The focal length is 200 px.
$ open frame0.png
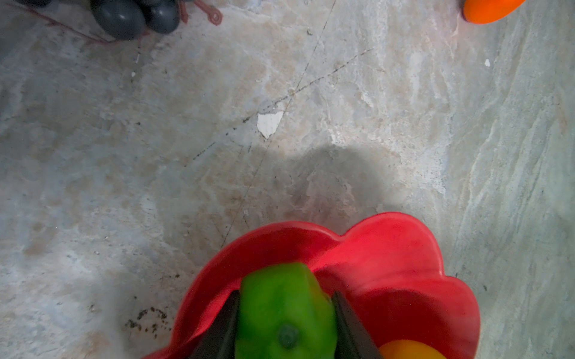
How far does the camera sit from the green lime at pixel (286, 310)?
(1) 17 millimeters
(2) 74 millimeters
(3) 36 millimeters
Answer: 2
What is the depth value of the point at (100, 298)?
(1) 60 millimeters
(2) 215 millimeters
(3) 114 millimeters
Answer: 3
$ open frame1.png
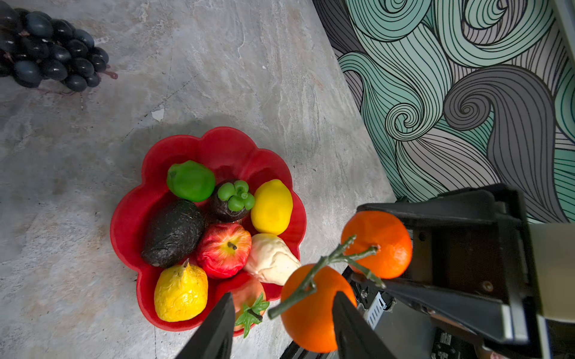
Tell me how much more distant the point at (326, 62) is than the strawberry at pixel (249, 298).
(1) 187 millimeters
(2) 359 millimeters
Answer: 2
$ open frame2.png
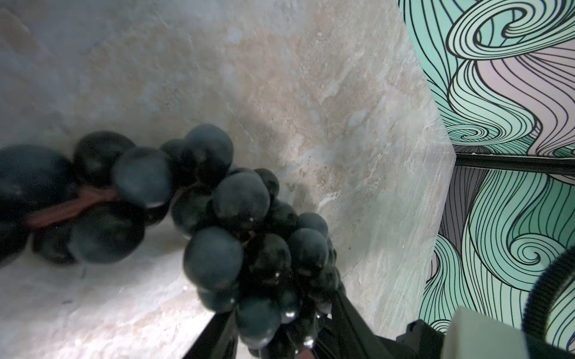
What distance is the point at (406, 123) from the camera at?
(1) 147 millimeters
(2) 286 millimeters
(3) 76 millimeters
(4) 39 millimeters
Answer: 2
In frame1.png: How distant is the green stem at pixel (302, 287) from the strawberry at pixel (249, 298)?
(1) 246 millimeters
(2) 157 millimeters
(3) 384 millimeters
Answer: 2
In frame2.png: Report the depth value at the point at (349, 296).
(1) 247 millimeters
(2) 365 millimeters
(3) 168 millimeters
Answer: 1
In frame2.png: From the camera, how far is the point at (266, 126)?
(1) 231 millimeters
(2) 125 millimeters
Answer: 2
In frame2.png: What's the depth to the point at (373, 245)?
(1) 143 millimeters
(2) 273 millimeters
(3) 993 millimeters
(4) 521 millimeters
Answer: 2
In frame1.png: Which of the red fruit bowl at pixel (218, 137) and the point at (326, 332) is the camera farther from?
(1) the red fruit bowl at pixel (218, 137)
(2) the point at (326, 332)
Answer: 1
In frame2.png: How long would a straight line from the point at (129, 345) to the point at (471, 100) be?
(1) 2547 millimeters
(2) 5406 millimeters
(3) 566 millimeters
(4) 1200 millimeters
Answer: 3
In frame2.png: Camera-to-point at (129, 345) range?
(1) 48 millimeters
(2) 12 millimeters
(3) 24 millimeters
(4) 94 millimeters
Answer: 4
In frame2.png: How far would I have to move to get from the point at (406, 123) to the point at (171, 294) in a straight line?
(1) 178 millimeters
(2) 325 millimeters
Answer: 2
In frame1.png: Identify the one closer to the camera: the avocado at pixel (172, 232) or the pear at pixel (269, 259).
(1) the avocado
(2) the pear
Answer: 1
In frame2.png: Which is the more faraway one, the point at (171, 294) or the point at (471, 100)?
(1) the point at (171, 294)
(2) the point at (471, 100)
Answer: 2
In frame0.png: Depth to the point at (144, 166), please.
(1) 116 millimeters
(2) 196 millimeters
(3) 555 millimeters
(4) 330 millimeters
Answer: 1
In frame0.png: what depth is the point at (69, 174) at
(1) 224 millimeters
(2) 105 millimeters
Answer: 2
